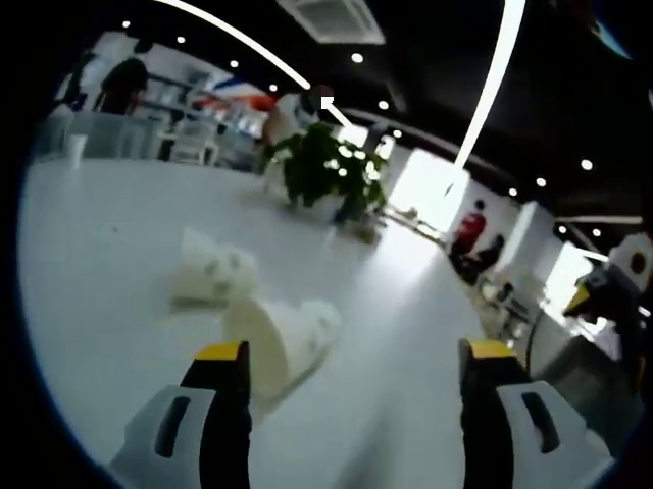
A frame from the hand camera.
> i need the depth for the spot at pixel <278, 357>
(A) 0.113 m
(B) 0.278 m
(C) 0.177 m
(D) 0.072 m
A
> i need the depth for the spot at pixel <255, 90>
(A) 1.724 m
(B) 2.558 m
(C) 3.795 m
C
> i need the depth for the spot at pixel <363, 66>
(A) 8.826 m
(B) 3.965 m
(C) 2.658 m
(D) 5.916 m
C
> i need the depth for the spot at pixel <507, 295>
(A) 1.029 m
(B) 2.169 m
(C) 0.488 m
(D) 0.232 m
B
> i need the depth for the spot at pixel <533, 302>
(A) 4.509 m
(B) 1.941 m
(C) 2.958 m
B
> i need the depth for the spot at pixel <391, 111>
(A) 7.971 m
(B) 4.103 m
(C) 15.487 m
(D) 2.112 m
B
